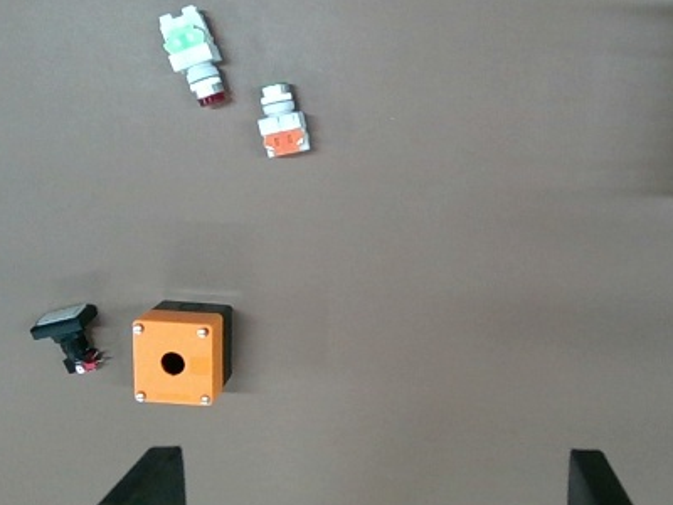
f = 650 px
> the depth at the surface at <180, 475>? Answer in cm.
16
> the depth at the surface at <663, 430>? Answer in cm.
63
> the depth at the surface at <79, 406>? Answer in cm.
70
> the depth at the surface at <446, 196>? Answer in cm.
60
> the depth at the surface at <608, 361>? Answer in cm.
62
